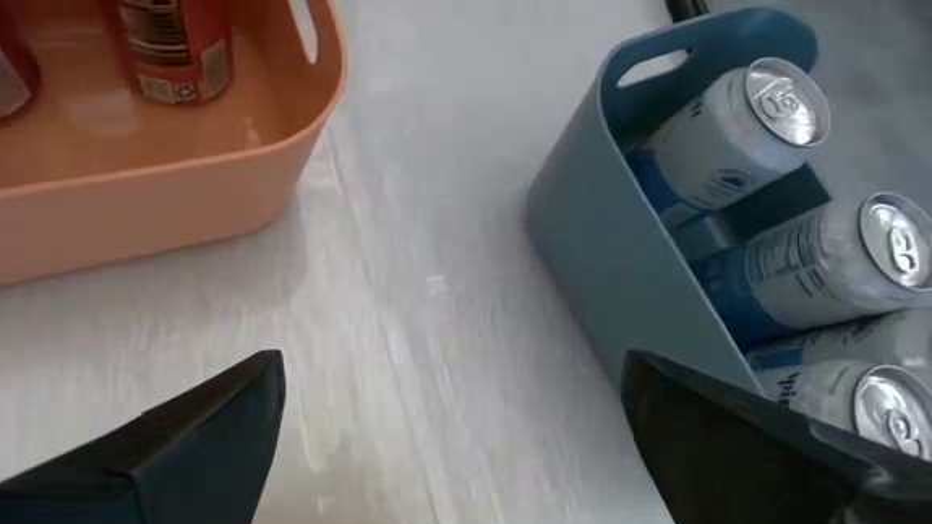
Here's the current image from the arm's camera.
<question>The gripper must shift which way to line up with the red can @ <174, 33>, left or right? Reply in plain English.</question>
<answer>For the red can @ <174, 33>, it's left.</answer>
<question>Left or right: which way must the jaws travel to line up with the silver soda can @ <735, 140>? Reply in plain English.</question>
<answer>The silver soda can @ <735, 140>? right.</answer>
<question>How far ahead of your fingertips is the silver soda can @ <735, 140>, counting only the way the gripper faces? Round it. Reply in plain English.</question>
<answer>Estimated 20 centimetres.</answer>
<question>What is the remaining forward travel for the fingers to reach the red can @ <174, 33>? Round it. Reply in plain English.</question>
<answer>Estimated 20 centimetres.</answer>
